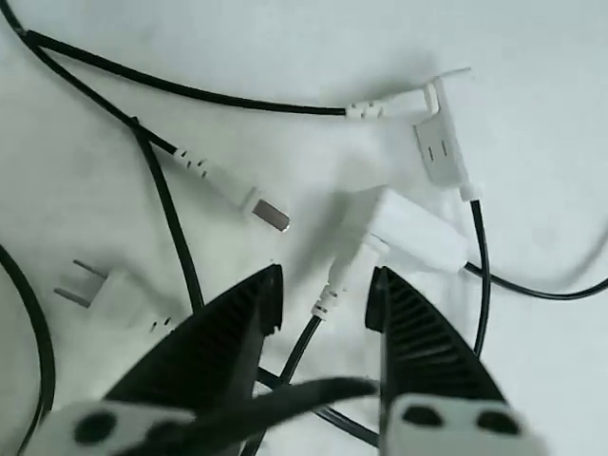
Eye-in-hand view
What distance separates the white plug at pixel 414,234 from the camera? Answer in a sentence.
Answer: Measured from the camera, the white plug at pixel 414,234 is 17.8 cm away.
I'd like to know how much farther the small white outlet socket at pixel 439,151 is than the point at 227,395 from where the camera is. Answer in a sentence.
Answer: Depth-wise, the small white outlet socket at pixel 439,151 exceeds the point at 227,395 by 10.8 cm.
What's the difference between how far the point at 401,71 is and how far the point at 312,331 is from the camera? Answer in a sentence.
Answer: The additional distance from the camera to the point at 401,71, beyond the point at 312,331, is 3.7 cm.
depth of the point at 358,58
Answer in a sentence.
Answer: Relative to the camera, the point at 358,58 sits at a depth of 21.6 cm.
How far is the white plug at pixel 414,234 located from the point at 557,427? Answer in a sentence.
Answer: The real-world distance between the white plug at pixel 414,234 and the point at 557,427 is approximately 14.3 cm.
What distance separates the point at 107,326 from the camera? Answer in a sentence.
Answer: Measured from the camera, the point at 107,326 is 16.7 cm away.
